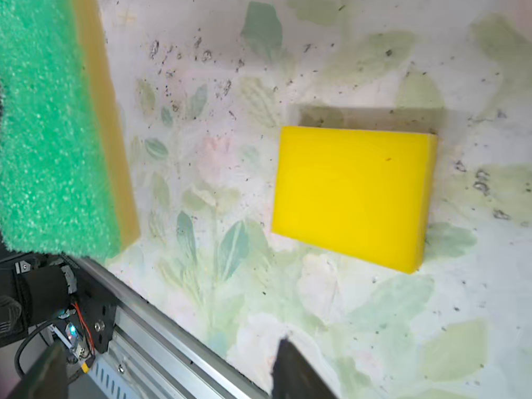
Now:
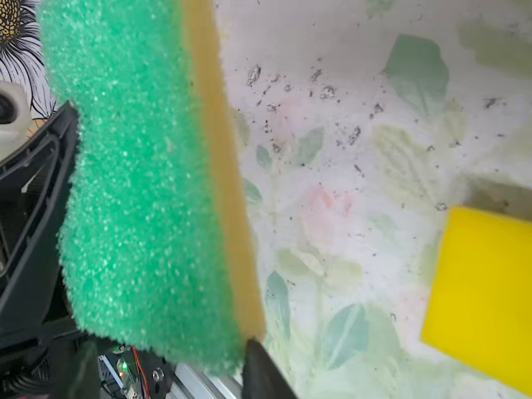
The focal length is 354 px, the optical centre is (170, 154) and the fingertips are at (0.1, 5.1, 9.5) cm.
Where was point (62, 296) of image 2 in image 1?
out of view
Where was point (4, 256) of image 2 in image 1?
out of view
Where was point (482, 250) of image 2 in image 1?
[300, 153]
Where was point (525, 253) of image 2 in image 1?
[323, 149]
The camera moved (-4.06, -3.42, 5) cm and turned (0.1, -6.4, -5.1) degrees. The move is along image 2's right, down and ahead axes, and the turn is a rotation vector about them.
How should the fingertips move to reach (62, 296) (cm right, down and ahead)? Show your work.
Match in image 1: out of view, so can't triangulate
Depth ≈ 14.9 cm
Right of the camera ≈ -4.5 cm
Down from the camera ≈ 5.5 cm
From the fingertips = (right, down, depth) - fingertips = (-4.5, 5.5, 14.9) - (0.1, 5.1, 9.5) = (-4.6, 0.4, 5.4) cm
Would the fingertips close on that exact spot? no
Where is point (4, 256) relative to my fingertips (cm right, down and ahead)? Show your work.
Match in image 1: out of view, so can't triangulate
Depth ≈ 14.6 cm
Right of the camera ≈ -6.8 cm
Down from the camera ≈ 3.9 cm
From the fingertips = (right, down, depth) - fingertips = (-6.8, 3.9, 14.6) - (0.1, 5.1, 9.5) = (-6.9, -1.2, 5.1) cm
Would the fingertips close on that exact spot? no
